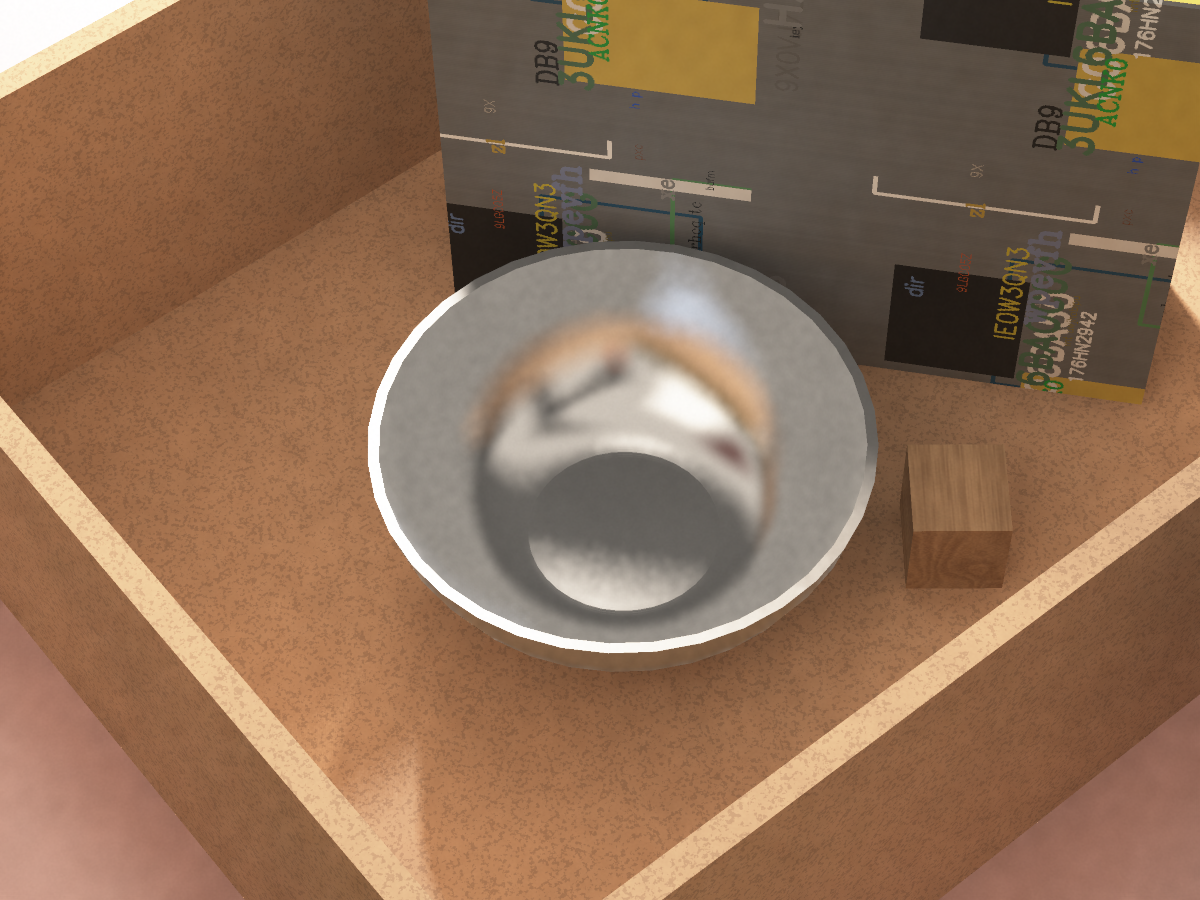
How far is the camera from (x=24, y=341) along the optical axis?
796 millimetres

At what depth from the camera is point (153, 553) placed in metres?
0.780

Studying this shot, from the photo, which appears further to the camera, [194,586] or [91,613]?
[194,586]

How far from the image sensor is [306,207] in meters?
0.843

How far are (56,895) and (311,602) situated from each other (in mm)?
109

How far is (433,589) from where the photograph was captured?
719 mm

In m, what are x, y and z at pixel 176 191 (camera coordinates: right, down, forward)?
(-0.124, -0.075, 0.797)

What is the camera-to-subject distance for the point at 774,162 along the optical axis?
0.750 metres

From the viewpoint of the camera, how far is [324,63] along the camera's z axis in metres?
0.804

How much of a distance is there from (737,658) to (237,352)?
0.183 meters

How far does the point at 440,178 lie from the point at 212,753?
268 mm

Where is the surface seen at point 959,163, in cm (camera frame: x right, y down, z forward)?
(9.7, -7.7, 73.6)

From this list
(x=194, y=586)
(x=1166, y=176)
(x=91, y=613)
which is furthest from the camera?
(x=194, y=586)

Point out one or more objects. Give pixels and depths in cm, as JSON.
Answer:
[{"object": "block", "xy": [955, 516], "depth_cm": 74.8}]

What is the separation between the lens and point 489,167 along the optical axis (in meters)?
0.775

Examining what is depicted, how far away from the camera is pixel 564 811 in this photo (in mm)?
729

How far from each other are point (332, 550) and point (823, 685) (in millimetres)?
145

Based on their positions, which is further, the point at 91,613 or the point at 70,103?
the point at 70,103
